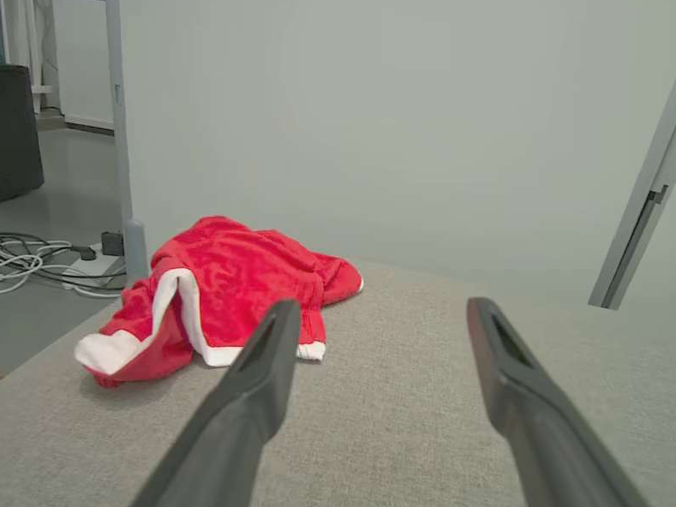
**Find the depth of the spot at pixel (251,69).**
Close to 81 cm.

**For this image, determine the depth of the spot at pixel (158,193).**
It's about 95 cm away.

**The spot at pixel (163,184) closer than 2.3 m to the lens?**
Yes.

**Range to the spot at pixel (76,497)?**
About 23 cm from the camera.

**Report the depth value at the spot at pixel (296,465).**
Roughly 24 cm.

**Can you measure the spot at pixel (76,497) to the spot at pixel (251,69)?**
About 75 cm.

